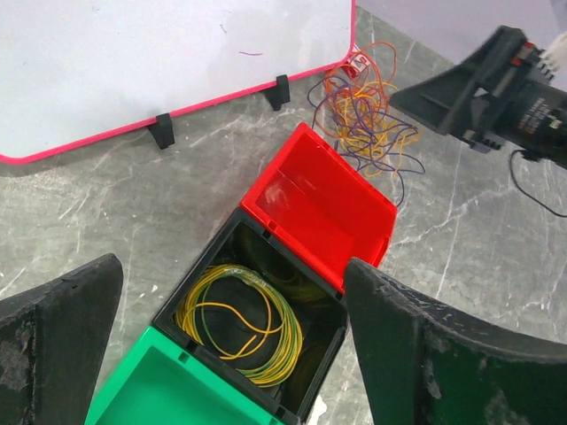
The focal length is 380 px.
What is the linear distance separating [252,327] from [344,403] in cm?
14.3

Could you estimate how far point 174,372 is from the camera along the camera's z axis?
12.96 inches

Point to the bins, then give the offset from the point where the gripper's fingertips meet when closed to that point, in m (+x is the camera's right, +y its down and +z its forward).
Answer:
(231,283), offset (-0.033, 0.054, 0.236)

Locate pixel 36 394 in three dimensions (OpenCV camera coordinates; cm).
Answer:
(-5.8, 4.3, 8.3)

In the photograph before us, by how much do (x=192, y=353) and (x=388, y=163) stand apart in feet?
1.273

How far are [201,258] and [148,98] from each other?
0.167m

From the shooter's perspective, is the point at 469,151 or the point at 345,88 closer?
the point at 345,88

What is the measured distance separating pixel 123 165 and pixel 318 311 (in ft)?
0.797

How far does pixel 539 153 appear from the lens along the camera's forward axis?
0.375m

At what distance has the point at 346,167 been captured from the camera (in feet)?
1.319

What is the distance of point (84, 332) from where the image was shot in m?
0.108

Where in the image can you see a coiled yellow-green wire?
(248, 320)

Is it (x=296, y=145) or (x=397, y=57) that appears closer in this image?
(x=296, y=145)

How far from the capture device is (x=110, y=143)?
36.3 cm

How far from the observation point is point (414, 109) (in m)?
0.407

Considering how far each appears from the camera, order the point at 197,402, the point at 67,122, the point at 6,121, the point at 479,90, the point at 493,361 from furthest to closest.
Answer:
the point at 479,90 > the point at 197,402 > the point at 67,122 > the point at 6,121 > the point at 493,361

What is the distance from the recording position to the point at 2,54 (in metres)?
0.269

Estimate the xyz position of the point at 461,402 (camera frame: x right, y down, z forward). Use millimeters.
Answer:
(32, 34, 71)

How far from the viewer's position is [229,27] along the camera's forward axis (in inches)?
14.86
